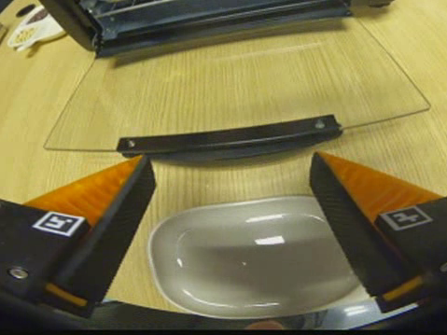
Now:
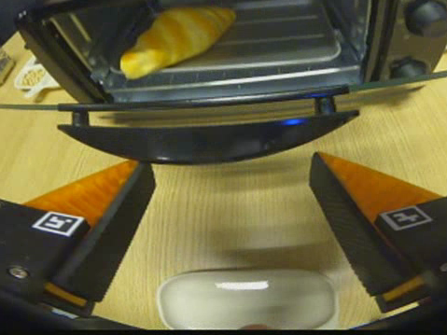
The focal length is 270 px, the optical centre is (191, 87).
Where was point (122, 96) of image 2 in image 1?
[111, 26]
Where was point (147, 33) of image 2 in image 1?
out of view
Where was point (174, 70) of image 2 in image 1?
out of view
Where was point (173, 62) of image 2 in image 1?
out of view
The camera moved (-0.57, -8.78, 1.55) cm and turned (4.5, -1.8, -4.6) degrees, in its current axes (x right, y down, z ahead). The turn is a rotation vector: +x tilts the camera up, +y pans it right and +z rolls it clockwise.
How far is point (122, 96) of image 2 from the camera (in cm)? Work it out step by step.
Match in image 1: (111, 26)
Lens distortion: too large to triangulate
Depth by eye ≈ 34.5 cm
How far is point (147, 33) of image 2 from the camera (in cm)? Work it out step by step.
Match in image 1: out of view, so can't triangulate
Depth by eye ≈ 34.6 cm
